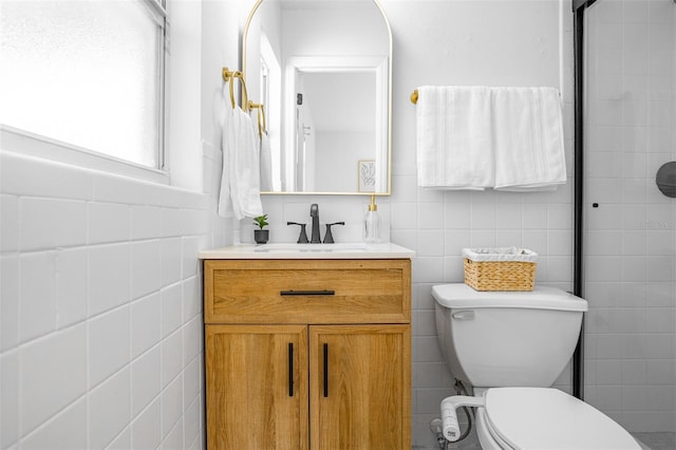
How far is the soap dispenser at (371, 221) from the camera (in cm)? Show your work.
Endpoints: (373, 194), (371, 242)
Physical size ≈ 19.9 cm
Apparent size = √((373 − 371)² + (242 − 194)²) = 48 px
Focal length ≈ 410 px
Distance = focal length × physical size / apparent size = 410 × 19.9 / 48 = 170.0 cm
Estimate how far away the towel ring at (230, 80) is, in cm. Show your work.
Endpoints: (232, 70), (244, 111)
Physical size ≈ 15.8 cm
Apparent size = √((244 − 232)² + (111 − 70)²) = 43 px
Distance = focal length × physical size / apparent size = 410 × 15.8 / 43 = 150.7 cm
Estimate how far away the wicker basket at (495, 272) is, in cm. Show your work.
Endpoints: (463, 269), (536, 269)
Physical size ≈ 26.9 cm
Apparent size = 536 − 463 = 73 px
Distance = focal length × physical size / apparent size = 410 × 26.9 / 73 = 151.1 cm
